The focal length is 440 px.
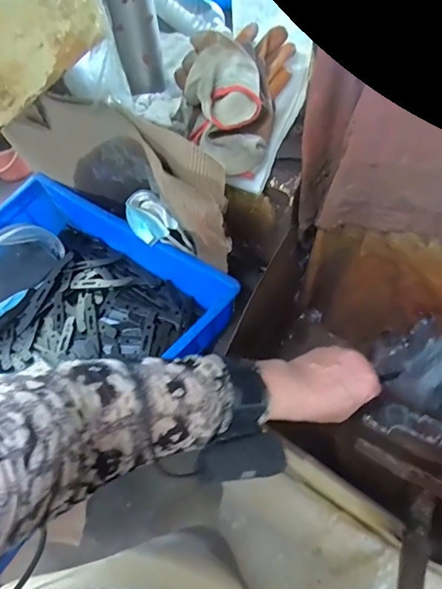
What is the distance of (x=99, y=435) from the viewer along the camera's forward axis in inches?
10.74

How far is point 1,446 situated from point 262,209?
1.509 feet

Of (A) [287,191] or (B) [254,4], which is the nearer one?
(A) [287,191]

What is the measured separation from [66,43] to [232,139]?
0.196 metres

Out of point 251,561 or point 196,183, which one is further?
point 251,561

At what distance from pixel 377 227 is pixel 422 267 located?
0.063 m

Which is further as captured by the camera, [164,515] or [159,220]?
[164,515]

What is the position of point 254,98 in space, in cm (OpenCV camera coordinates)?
(3.9, -22.7, 50.5)

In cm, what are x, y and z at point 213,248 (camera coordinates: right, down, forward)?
(-0.9, -5.8, 54.2)

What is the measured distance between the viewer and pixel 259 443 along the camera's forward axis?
0.356 m

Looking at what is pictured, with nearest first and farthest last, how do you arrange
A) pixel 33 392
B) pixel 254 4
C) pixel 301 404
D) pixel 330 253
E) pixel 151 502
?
pixel 33 392 < pixel 301 404 < pixel 330 253 < pixel 254 4 < pixel 151 502

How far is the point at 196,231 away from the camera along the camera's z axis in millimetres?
540

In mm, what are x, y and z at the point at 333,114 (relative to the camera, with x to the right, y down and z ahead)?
(123, -196, 476)

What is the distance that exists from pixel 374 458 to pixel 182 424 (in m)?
0.209

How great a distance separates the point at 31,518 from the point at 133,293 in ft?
1.647

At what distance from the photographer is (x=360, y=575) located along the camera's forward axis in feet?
1.510

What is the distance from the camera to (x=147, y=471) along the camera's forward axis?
3.860ft

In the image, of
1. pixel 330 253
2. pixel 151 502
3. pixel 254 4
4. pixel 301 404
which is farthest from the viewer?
pixel 151 502

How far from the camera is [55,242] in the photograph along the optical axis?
75.9cm

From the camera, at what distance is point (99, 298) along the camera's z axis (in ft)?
2.348

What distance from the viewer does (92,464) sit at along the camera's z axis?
0.913 ft

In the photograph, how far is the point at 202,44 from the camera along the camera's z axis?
1.781 feet

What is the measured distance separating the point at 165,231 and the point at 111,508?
2.690 feet
